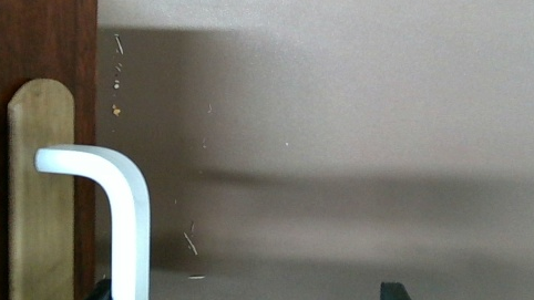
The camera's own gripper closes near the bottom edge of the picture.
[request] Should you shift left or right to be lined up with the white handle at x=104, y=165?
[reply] Left
